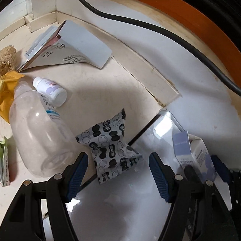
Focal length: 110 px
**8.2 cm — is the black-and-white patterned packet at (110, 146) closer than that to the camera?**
no

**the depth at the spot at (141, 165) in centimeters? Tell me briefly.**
Close to 13.4 cm.

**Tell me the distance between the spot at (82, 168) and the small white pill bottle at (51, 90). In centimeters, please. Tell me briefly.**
~8.9 cm

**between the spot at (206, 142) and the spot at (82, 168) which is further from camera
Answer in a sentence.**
It would be the spot at (206, 142).

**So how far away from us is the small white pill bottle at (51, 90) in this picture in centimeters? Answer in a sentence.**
The depth is 10.7 cm.

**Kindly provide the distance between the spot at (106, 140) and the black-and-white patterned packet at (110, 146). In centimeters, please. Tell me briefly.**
0.9 cm or so.

